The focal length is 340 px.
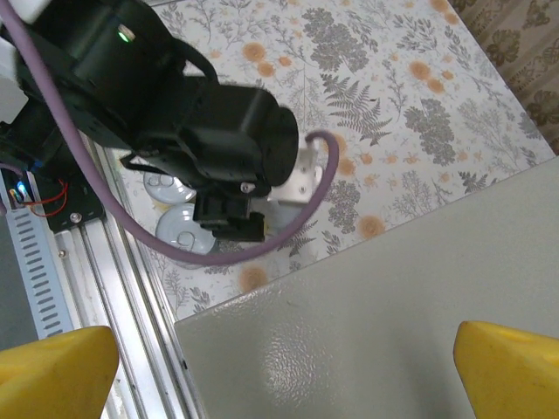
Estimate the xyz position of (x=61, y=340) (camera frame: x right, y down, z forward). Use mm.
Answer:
(-53, 32, 81)

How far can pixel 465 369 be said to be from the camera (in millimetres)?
90

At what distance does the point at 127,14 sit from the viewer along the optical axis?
0.197 m

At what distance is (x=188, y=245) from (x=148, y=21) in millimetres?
265

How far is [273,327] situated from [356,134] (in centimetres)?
48.8

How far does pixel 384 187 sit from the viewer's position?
1.783 ft

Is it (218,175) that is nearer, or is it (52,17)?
(52,17)

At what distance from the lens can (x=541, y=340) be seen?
0.251ft

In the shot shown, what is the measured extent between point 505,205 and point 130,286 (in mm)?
431

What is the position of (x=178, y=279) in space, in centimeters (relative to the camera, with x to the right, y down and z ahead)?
(-14.0, 9.5, 46.0)

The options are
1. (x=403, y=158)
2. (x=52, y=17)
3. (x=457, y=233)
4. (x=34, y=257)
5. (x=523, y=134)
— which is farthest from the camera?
(x=523, y=134)

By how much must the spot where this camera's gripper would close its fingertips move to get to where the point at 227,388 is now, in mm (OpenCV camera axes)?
(-20, 27, 24)

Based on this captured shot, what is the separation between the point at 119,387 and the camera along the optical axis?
41.3cm

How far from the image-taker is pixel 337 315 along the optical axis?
0.426ft

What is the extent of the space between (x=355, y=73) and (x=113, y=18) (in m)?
0.488

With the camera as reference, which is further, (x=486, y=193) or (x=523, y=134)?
(x=523, y=134)

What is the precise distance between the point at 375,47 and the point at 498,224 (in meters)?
0.570

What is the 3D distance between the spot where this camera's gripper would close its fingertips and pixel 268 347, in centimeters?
3.4

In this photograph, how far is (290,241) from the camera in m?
0.497

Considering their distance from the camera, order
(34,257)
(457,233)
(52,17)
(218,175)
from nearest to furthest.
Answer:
(457,233) → (52,17) → (218,175) → (34,257)

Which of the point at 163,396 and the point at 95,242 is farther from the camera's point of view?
the point at 95,242

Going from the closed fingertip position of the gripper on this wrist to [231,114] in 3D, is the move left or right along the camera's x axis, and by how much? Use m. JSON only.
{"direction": "left", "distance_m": 0.032}

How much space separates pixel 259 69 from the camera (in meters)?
0.579

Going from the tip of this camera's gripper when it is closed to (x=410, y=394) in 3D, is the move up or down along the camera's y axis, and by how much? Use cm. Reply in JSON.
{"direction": "down", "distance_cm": 3.3}

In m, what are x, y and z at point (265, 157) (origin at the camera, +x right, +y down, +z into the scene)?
(-0.011, -0.033, 0.220)

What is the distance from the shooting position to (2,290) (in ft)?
1.406
